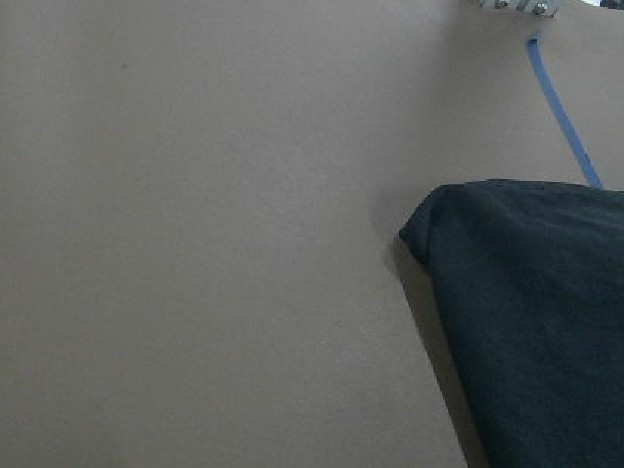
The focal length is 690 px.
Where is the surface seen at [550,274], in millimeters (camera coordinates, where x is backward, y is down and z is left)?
(-369, 21, -125)

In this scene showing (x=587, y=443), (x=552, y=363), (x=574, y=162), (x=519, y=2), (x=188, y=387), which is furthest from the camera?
(x=519, y=2)

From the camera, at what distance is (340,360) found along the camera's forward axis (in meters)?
0.305

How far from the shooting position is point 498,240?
37.2 cm

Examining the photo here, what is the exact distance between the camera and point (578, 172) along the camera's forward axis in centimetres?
43.1

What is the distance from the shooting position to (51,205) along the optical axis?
30.4cm

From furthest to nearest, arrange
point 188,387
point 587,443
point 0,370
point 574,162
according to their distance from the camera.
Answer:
point 574,162, point 587,443, point 188,387, point 0,370

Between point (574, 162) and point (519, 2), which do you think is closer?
point (574, 162)

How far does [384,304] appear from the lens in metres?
0.330

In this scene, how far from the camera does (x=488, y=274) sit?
35.8cm

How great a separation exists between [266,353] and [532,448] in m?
0.122

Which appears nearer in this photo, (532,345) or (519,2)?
(532,345)

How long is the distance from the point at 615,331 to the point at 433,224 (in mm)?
106

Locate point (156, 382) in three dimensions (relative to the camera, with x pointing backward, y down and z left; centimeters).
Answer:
(-27.3, 6.0, 6.2)

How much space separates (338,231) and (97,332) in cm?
12.9

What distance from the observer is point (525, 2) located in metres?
0.499

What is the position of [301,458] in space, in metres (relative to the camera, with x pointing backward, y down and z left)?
(-0.275, 0.090, 0.004)

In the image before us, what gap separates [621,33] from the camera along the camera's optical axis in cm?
54.3

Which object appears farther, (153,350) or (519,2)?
(519,2)

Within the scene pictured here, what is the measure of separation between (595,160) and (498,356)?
177 mm

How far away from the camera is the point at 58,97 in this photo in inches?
13.42

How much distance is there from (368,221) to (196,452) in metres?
0.150

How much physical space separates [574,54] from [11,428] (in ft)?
1.448
